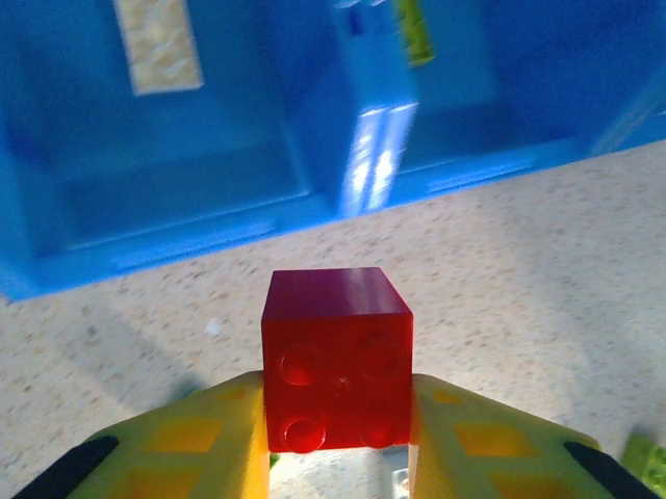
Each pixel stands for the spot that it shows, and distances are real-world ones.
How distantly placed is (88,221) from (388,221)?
0.17m

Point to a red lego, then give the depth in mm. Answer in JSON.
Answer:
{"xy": [335, 312], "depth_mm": 87}

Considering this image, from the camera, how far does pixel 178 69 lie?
0.667 ft

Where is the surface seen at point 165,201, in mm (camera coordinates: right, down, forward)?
(-92, -26, 224)

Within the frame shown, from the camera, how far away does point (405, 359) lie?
86mm

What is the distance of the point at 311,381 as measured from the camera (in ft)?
0.28

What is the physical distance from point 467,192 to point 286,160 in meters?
0.13

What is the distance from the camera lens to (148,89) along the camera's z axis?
0.20m

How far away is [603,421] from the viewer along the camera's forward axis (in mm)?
312

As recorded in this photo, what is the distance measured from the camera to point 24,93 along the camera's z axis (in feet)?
0.66

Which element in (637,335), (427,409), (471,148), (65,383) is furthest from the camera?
(637,335)

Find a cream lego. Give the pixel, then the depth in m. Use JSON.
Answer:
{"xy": [156, 42], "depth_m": 0.201}

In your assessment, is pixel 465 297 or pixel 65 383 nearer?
pixel 65 383

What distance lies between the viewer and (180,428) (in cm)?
6.9

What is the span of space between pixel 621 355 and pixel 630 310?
1.42 inches

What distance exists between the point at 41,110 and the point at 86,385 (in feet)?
0.48

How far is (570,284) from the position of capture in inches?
11.89

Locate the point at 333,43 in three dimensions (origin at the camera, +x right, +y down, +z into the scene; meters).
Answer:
(0.000, -0.073, 0.142)

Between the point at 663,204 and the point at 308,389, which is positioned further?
the point at 663,204

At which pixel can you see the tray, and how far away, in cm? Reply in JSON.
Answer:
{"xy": [187, 244], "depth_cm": 17.9}
